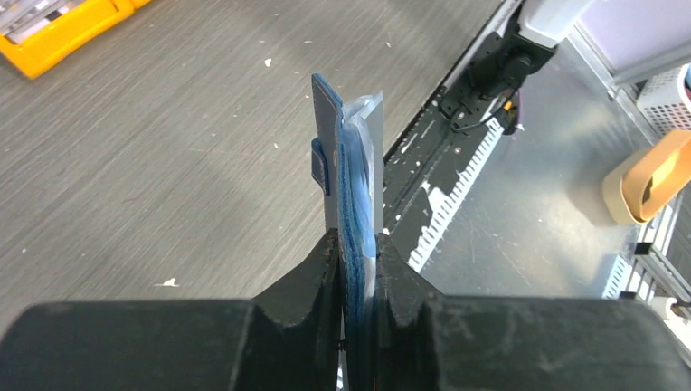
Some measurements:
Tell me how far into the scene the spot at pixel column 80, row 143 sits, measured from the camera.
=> ~0.393 m
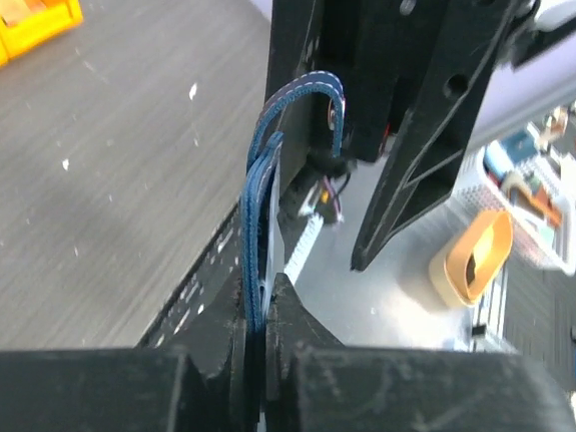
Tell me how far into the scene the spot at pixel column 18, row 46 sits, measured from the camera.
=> ~0.471 m
